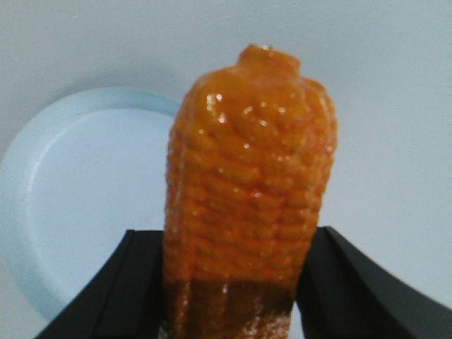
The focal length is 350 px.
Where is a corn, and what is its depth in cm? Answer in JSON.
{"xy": [251, 146], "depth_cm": 7.7}
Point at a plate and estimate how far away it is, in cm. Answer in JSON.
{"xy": [82, 169], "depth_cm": 24.5}
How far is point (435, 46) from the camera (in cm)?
22.0
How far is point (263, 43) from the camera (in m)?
0.23
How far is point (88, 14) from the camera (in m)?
0.23
